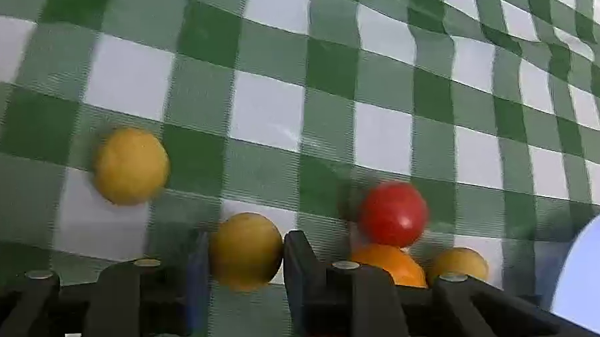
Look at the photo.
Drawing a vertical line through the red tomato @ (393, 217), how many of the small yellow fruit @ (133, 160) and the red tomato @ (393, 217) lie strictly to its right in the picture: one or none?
none
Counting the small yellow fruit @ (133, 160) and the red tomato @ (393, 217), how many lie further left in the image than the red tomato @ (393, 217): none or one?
one
